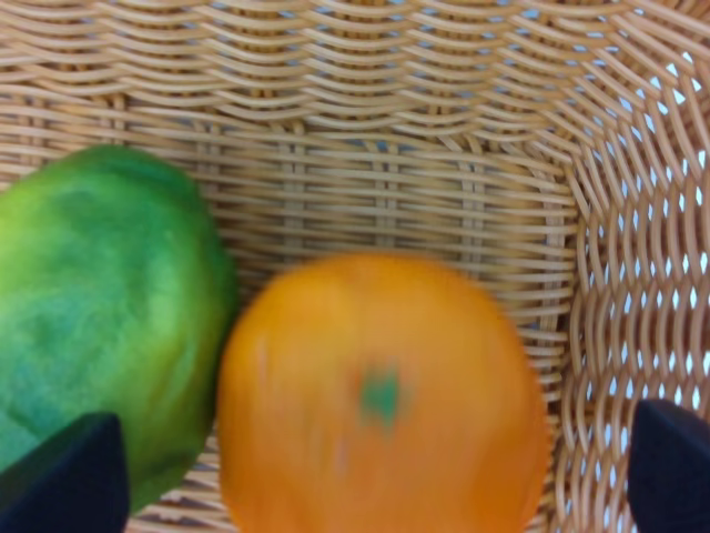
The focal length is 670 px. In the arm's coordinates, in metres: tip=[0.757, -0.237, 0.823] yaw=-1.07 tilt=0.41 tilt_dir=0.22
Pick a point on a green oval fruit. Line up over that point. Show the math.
Green oval fruit: pixel (101, 301)
Spot straight below the gripper: (366, 423)
Error right in the image ~ -0.050 m
Error up in the image ~ 0.025 m
Image right, in the arm's axes = (cos(yaw), sin(yaw)) = (cos(-1.07), sin(-1.07)) = (0.480, -0.877)
Image up, in the arm's axes = (-sin(yaw), cos(yaw)) = (0.877, 0.480)
Move = error right * image right + error up * image up = -0.050 * (0.480, -0.877) + 0.025 * (0.877, 0.480) = (-0.002, 0.056) m
Goal = tip + move = (0.757, -0.237) + (-0.002, 0.056) = (0.755, -0.181) m
Length of the move = sqrt((-0.002)**2 + 0.056**2) = 0.056 m
Lined up already (within 0.02 m)? 0.056 >= 0.02, so no
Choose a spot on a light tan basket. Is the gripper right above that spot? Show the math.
Light tan basket: pixel (388, 100)
Spot straight below the gripper: (366, 423)
Error right in the image ~ 0.013 m
Error up in the image ~ 0.078 m
Image right, in the arm's axes = (cos(yaw), sin(yaw)) = (cos(-1.07), sin(-1.07)) = (0.480, -0.877)
Image up, in the arm's axes = (-sin(yaw), cos(yaw)) = (0.877, 0.480)
Move = error right * image right + error up * image up = 0.013 * (0.480, -0.877) + 0.078 * (0.877, 0.480) = (0.075, 0.026) m
Goal = tip + move = (0.757, -0.237) + (0.075, 0.026) = (0.832, -0.211) m
Length of the move = sqrt(0.075**2 + 0.026**2) = 0.079 m
Lined up (within 0.02 m)? 0.079 >= 0.02, so no
